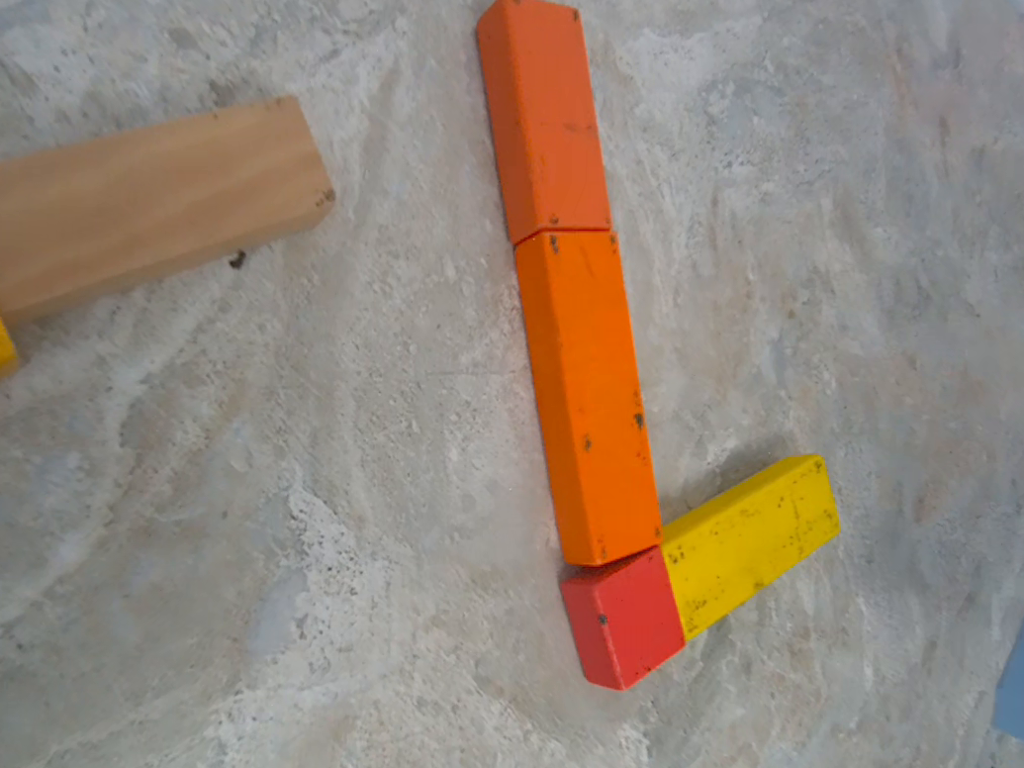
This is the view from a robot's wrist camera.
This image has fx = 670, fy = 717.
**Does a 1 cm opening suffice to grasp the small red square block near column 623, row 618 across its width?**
no

